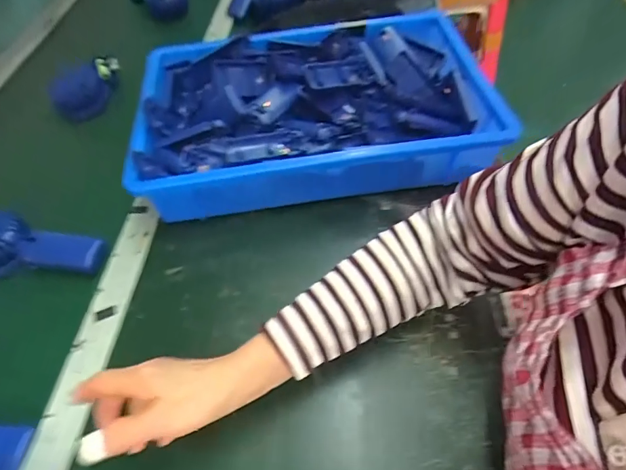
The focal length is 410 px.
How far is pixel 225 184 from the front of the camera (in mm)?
450

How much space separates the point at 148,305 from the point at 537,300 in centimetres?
36.7

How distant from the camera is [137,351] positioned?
15.80 inches

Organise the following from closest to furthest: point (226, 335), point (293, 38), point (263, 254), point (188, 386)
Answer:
point (188, 386), point (226, 335), point (263, 254), point (293, 38)

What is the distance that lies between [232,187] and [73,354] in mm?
235

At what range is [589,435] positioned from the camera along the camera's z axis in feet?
0.729

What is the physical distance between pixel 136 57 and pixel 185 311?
2.734 feet

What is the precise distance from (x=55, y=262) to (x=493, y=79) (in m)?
1.790

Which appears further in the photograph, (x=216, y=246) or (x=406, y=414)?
(x=216, y=246)

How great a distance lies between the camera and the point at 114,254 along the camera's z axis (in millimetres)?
481

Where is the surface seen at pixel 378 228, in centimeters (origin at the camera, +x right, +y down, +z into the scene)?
(7.8, -0.8, 48.6)

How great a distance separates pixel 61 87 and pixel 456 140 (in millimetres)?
568

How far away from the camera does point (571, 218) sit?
0.251 m

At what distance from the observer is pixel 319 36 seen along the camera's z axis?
2.172 feet

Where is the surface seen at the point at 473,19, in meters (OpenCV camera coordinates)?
(0.681, -0.911, 1.769)

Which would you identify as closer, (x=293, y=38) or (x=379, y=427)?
(x=379, y=427)

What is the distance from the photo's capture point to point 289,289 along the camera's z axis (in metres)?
0.451

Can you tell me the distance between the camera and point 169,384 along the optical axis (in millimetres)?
288

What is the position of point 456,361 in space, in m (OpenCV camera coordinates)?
(0.135, 0.119, 0.379)

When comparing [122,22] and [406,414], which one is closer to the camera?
[406,414]

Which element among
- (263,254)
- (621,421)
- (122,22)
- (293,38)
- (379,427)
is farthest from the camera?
(122,22)

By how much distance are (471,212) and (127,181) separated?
0.348m

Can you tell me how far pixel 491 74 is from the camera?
171.3 centimetres
